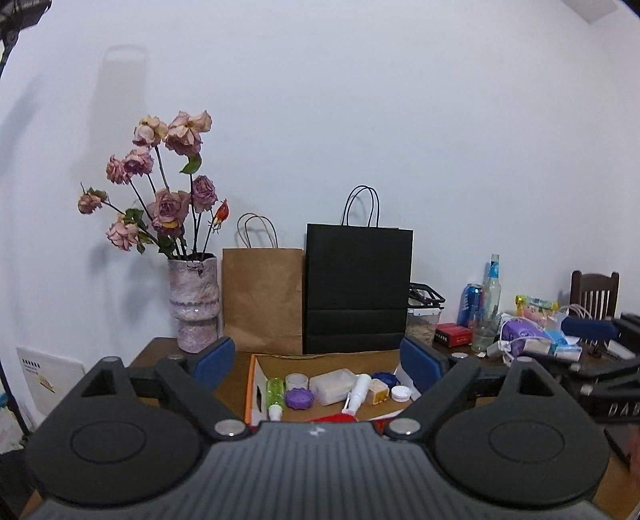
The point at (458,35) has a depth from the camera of 709 mm.
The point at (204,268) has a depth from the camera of 656 mm.
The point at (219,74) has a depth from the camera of 671 mm.
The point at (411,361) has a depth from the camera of 124 mm.
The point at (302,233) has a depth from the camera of 774 mm.
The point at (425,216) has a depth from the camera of 805 mm.
